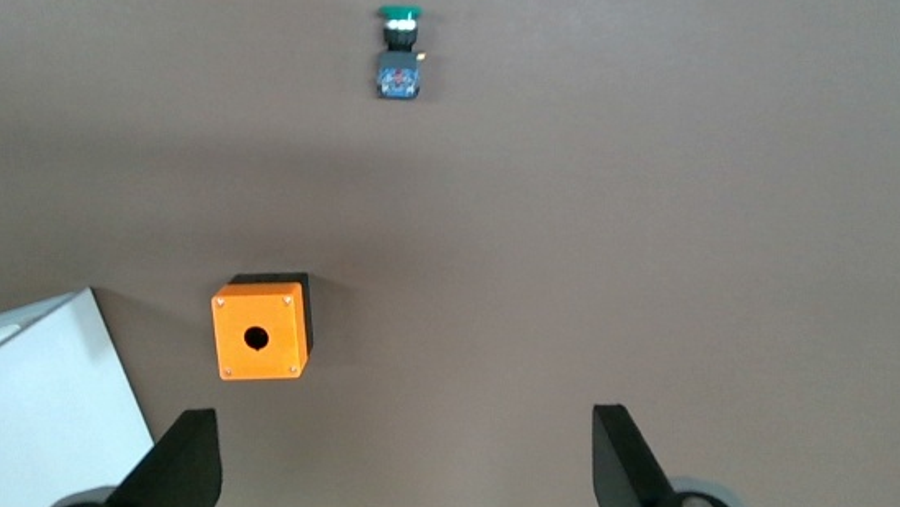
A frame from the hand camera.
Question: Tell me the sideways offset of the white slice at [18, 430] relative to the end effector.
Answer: I'd say 12 inches to the left.

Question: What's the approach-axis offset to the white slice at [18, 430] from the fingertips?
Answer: Still 11 inches.

